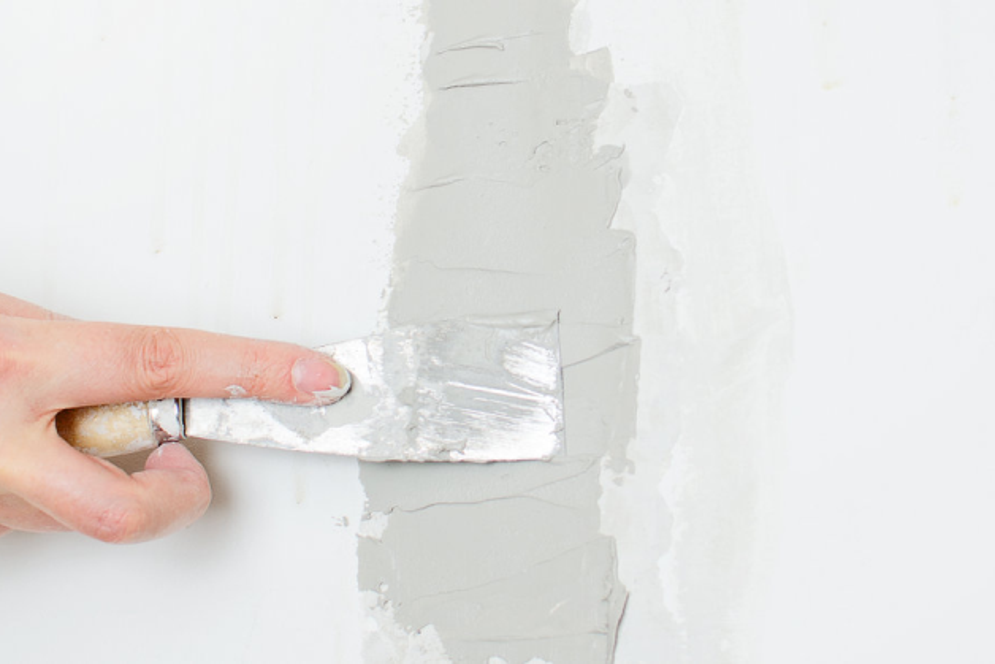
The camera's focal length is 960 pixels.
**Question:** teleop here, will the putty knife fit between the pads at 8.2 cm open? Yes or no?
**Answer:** yes

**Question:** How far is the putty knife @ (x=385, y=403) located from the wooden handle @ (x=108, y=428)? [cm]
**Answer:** 7.2

